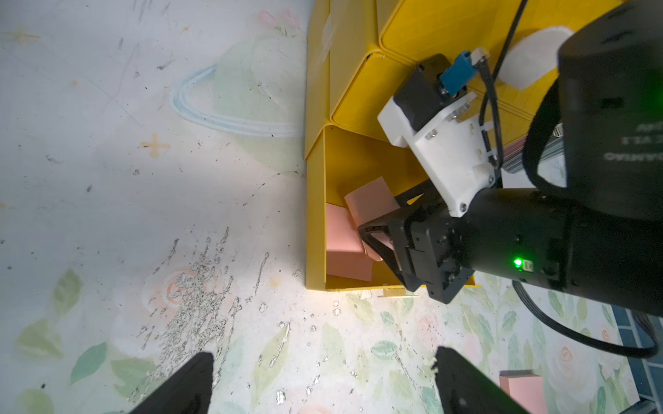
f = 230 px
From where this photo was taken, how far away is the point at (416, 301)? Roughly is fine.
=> 0.30 metres
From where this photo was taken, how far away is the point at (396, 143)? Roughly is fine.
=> 0.16 metres
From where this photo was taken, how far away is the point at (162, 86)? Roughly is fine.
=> 0.24 metres
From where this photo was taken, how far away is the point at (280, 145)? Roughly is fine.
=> 0.28 metres
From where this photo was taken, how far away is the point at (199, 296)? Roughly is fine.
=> 0.21 metres
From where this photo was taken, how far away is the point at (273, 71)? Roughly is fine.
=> 0.30 metres
